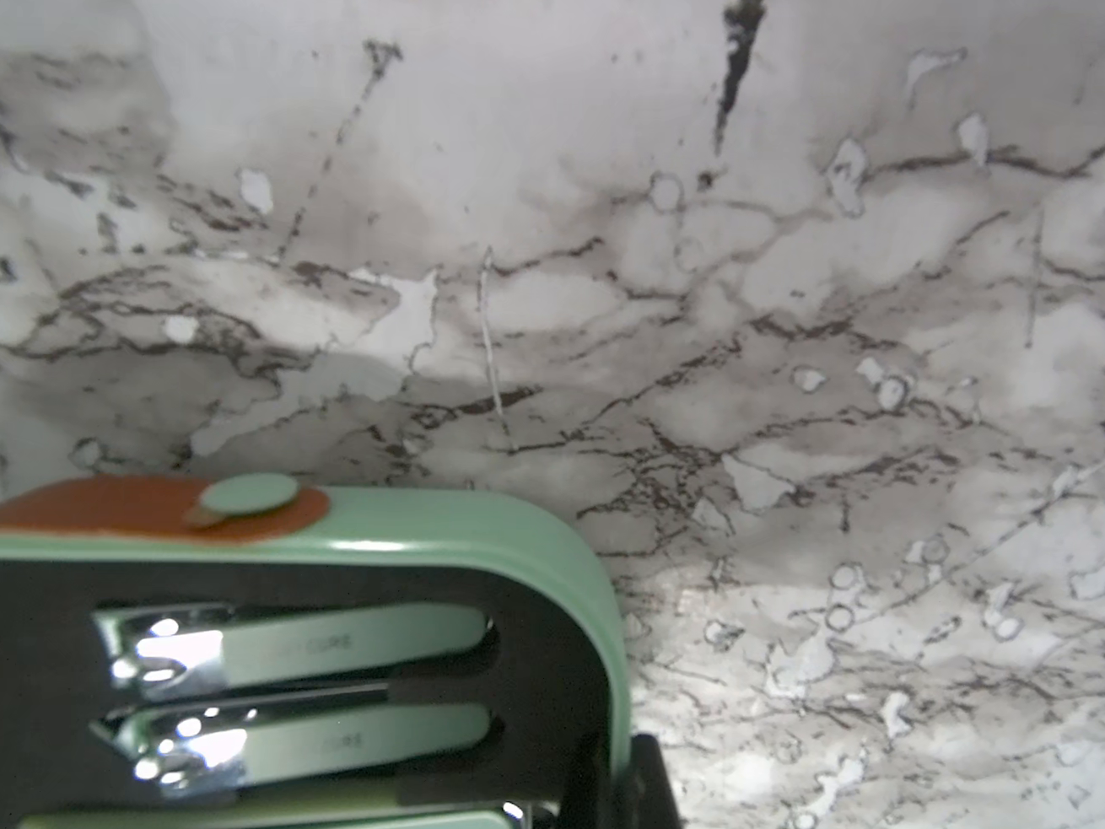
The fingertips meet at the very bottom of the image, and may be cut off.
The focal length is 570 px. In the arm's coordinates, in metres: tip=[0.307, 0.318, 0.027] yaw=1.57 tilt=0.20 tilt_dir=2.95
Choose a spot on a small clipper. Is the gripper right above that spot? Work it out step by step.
Small clipper: at (191, 649)
Going straight down, the gripper lands at: (619, 708)
Gap right in the image ≈ -0.060 m
Gap up in the image ≈ 0.028 m
Image right, in the arm's axes = (cos(yaw), sin(yaw)) = (cos(1.57), sin(1.57)) = (0.001, 1.000)
Image up, in the arm's axes = (-sin(yaw), cos(yaw)) = (-1.000, 0.001)
Move = gap right × image right + gap up × image up = -0.060 × (0.001, 1.000) + 0.028 × (-1.000, 0.001) = (-0.028, -0.060) m
New position = tip + move = (0.307, 0.318) + (-0.028, -0.060) = (0.279, 0.258) m
Length of the move = √((-0.028)² + (-0.060)²) = 0.066 m
Lined up (within 0.02 m)? 0.066 ≥ 0.02, so no
